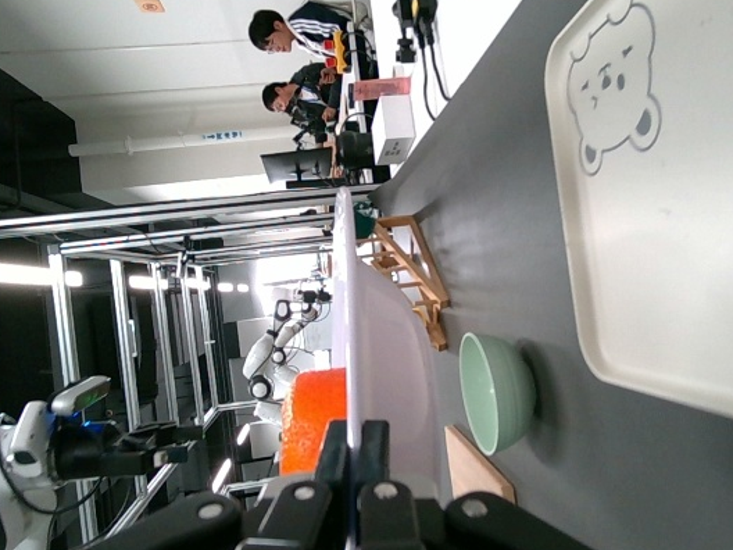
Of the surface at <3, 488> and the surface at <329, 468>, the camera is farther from the surface at <3, 488>.
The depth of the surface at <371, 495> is 118 millimeters.
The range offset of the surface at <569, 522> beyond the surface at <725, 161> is 250 millimeters.
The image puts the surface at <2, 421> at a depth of 699 millimeters.
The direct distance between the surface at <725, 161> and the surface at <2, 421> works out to 819 millimeters.
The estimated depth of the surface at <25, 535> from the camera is 699 millimeters.
